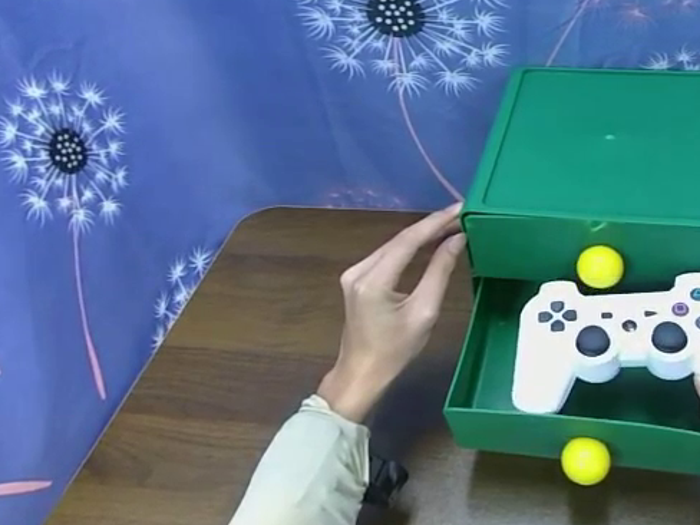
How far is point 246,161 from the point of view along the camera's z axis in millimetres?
767

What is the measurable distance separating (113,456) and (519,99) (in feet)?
1.524

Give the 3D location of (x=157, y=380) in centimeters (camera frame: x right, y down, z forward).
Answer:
(-16.6, 11.5, 67.9)

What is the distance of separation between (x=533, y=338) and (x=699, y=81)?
27.8 cm

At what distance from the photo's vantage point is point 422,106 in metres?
0.626

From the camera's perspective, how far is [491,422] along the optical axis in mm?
427

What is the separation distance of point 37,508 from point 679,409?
48.7 cm

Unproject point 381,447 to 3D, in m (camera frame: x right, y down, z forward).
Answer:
(0.028, 0.163, 0.566)

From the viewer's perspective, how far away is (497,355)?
0.520 meters

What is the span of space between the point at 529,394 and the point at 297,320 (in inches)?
12.58

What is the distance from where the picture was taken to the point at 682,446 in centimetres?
40.8

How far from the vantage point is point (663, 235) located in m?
0.392

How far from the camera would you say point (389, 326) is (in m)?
0.446

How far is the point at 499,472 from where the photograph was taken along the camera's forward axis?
1.744 ft

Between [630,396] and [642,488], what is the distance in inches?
3.40

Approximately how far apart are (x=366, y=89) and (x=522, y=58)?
15.5cm

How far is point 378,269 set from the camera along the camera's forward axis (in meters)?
0.431

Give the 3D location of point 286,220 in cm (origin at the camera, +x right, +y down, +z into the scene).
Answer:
(-7.0, -5.5, 80.7)
